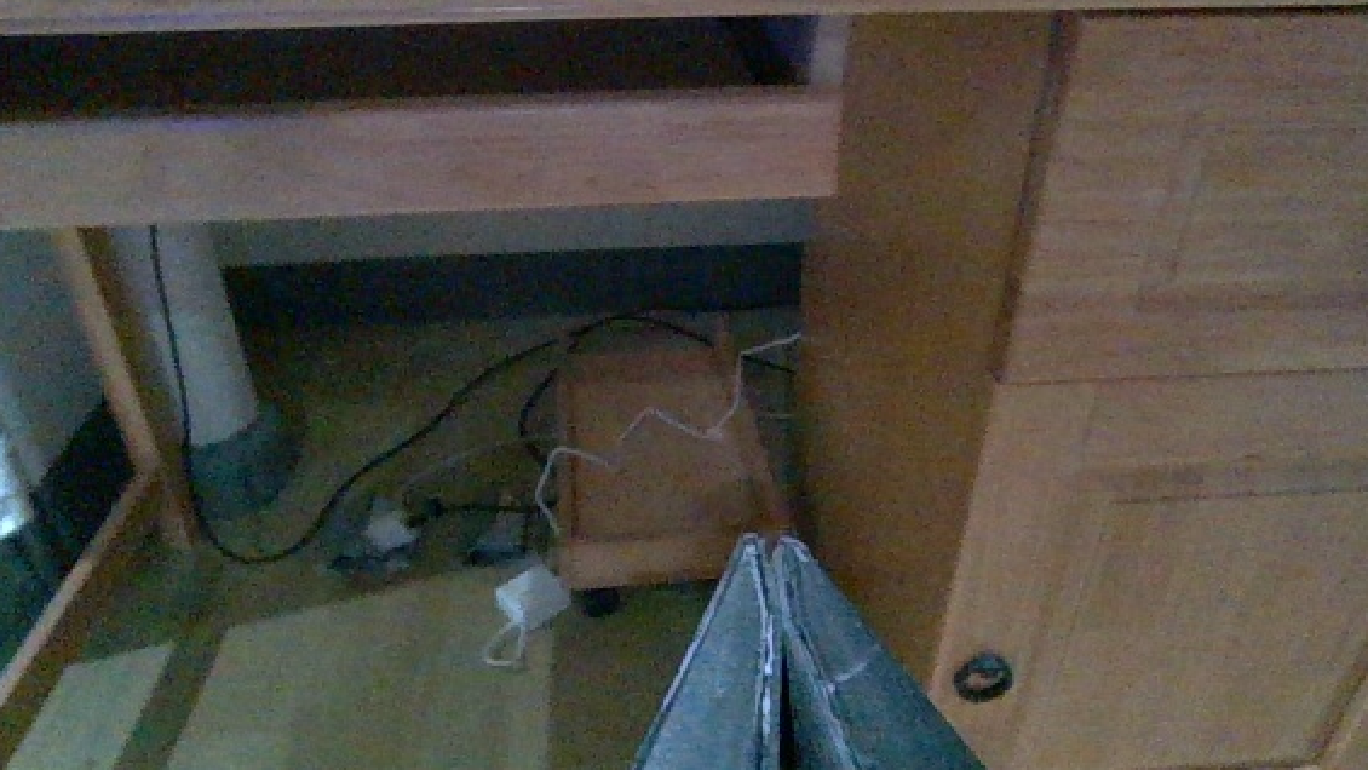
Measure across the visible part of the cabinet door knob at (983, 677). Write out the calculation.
Actual size ≈ 4.0 cm
Opposite edges: (957, 691), (1009, 665)
Size in the image = √((1009 - 957)² + (691 - 665)²) = 58 px
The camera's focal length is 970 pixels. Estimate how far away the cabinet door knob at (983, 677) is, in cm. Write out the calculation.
Depth = focal length × actual size / size in the image = 970 × 4.0 / 58 = 66.9 cm
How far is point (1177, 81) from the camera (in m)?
0.426
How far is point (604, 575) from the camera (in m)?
1.026
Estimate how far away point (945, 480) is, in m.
0.618
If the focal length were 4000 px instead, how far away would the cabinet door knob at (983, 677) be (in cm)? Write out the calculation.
Depth = focal length × actual size / size in the image = 4000 × 4.0 / 58 = 275.9 cm
